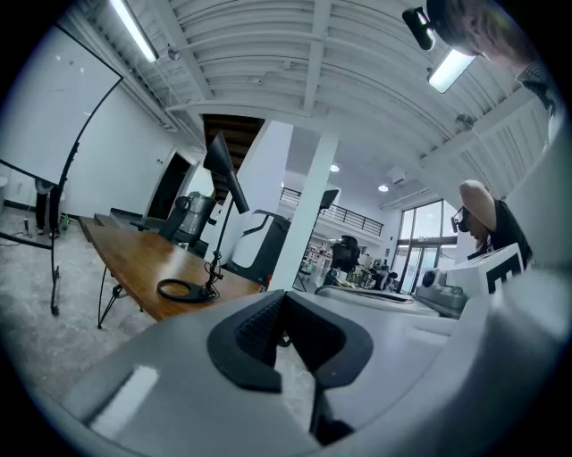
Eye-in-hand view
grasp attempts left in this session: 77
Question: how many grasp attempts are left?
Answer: 77 attempts

Question: Depth of the lamp at x=234, y=186 from the viewer? Use metres. Reply in plain English.
Answer: It's 0.49 m away.

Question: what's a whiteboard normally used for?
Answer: It's for writing or drawing with markers that can be wiped off.

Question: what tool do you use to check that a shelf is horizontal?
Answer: A spirit level

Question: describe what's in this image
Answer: A fisheye view from a gripper with dark jaws shows a bright, high-ceilinged workspace with a wooden table, a whiteboard on a stand, a white pillar and people on the right.

